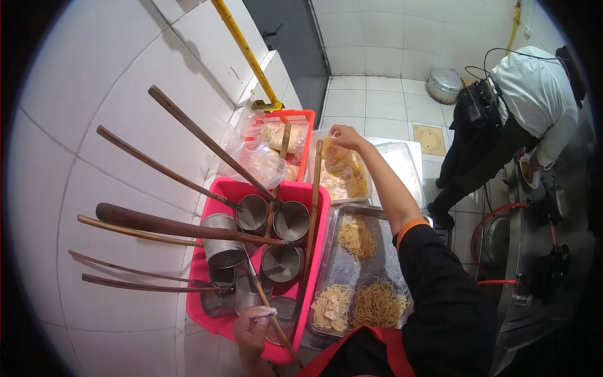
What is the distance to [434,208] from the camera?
108.4 centimetres

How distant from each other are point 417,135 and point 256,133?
135.0cm

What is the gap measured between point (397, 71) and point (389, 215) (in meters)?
1.851

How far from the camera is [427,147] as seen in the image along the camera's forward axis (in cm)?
131.8

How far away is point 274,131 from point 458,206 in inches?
52.82

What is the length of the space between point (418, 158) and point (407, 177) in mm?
82

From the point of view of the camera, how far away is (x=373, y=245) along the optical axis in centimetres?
49.1

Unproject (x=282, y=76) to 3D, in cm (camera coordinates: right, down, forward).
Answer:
(-10.1, -51.8, 79.7)

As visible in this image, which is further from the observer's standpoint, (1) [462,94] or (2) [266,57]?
(2) [266,57]

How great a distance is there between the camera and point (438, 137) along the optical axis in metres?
1.301

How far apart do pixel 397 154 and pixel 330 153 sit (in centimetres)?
21.7

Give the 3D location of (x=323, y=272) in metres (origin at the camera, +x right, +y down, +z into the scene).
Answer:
(0.052, 0.226, 0.481)

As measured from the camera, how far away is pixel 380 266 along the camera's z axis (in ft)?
1.567

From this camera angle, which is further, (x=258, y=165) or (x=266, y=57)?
(x=266, y=57)

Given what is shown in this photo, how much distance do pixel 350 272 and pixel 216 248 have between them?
356mm

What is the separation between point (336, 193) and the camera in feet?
1.851

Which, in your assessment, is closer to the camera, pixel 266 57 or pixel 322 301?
pixel 322 301

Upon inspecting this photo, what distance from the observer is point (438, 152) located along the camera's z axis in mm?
1245

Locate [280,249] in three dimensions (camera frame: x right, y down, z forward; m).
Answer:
(-0.069, 0.178, 0.540)

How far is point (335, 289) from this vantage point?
470 mm

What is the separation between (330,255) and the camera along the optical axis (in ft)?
1.652
